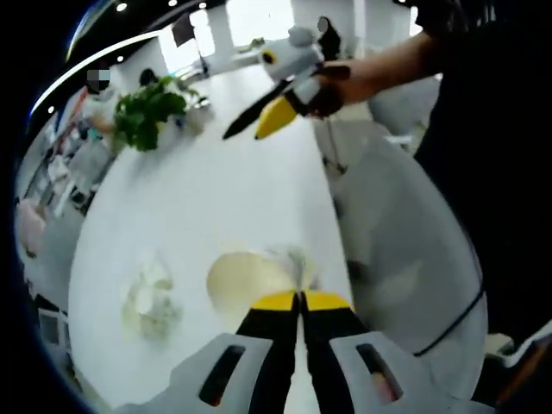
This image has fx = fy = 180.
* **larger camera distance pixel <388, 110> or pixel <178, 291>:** pixel <388, 110>
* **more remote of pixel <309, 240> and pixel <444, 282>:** pixel <309, 240>
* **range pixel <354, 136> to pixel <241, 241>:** 0.973 meters
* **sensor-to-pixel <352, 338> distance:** 0.060 meters
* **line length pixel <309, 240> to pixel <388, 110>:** 1.119 meters
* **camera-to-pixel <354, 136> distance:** 1.020 meters
